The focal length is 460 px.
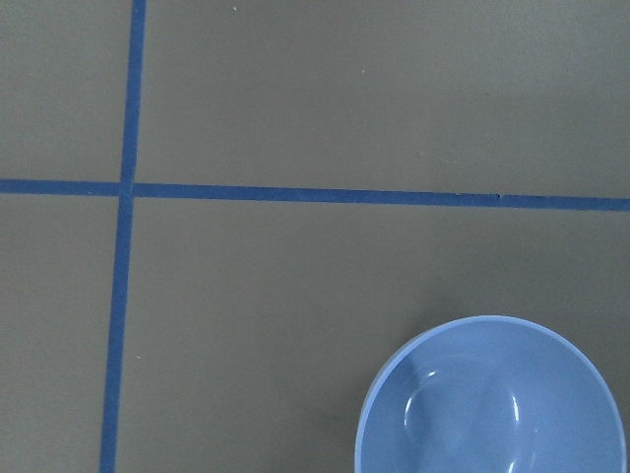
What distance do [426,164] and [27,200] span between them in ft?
0.92

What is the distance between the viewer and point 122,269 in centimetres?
31.1

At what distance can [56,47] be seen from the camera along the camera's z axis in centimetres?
32.1

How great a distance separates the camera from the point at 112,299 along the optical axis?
0.31 m

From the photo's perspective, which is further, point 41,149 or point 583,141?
point 583,141

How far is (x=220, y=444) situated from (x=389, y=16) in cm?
32.7

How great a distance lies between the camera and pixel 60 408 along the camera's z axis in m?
0.30

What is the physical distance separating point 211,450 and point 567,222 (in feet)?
0.98

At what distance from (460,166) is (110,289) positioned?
0.26 meters

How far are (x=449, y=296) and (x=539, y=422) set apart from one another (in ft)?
0.32

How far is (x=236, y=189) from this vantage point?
32.0 centimetres

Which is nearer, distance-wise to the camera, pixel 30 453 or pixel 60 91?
pixel 30 453

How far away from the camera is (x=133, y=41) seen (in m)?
0.32

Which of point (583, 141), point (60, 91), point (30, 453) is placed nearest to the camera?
point (30, 453)

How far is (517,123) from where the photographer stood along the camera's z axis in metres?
0.34

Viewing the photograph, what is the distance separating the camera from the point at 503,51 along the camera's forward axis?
0.34 meters

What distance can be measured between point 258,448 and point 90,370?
0.407 feet

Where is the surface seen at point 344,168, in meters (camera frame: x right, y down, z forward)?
(0.021, -0.050, 0.327)

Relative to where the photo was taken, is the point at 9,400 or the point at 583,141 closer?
the point at 9,400

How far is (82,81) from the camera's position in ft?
1.05

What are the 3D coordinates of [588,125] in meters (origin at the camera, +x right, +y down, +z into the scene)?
(0.205, -0.085, 0.342)

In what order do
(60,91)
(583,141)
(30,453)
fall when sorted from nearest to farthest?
(30,453)
(60,91)
(583,141)

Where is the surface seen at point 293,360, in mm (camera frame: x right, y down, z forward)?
(-15, 83, 314)
